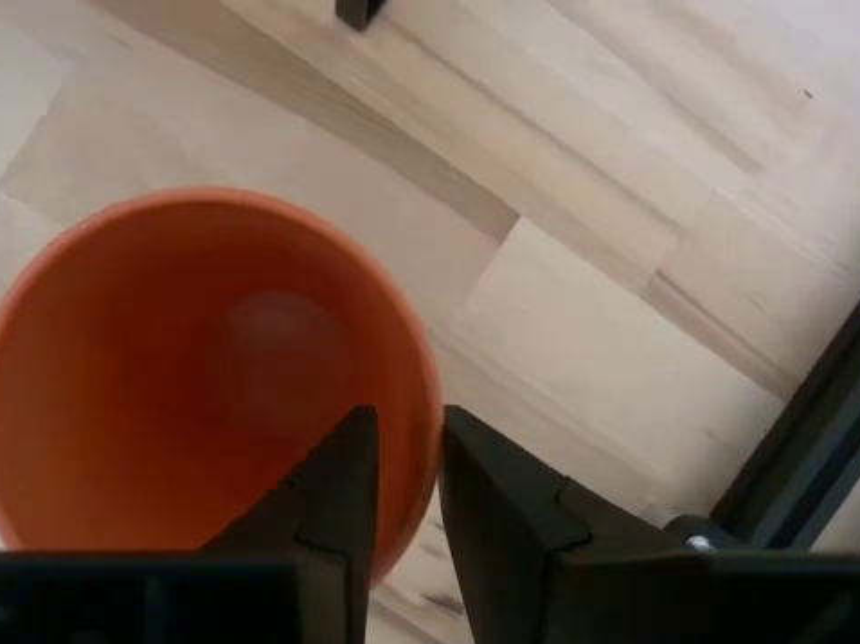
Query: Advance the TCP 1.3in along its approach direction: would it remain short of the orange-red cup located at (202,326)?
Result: yep
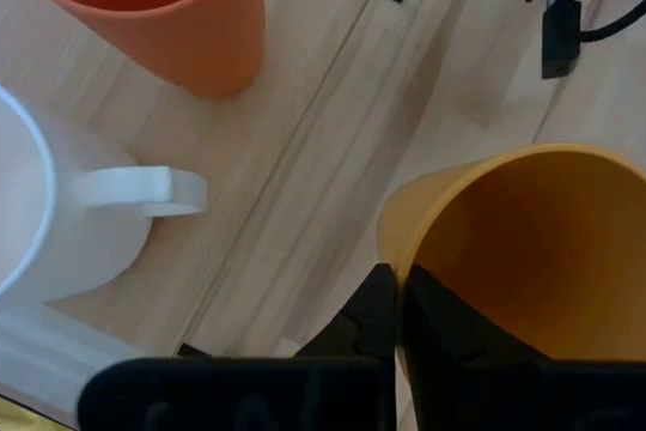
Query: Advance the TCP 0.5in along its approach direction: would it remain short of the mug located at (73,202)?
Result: yep
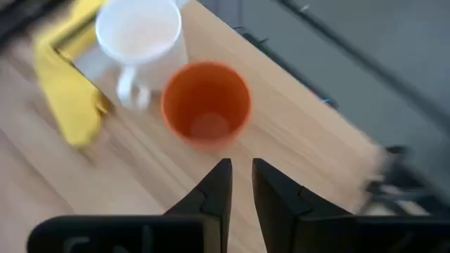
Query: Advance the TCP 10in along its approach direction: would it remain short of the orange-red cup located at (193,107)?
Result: nope
